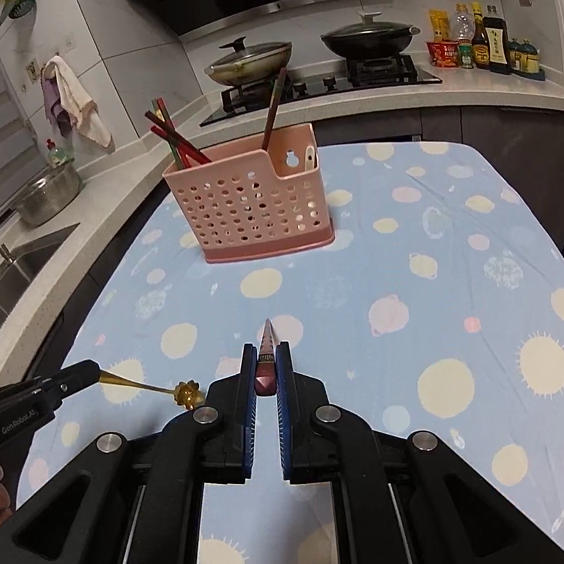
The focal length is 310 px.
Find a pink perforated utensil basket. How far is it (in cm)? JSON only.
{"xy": [247, 206], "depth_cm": 36.6}
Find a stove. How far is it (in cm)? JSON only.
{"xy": [392, 72], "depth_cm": 78.2}
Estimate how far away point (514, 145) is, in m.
0.628
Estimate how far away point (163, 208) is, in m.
0.637
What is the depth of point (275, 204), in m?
0.363
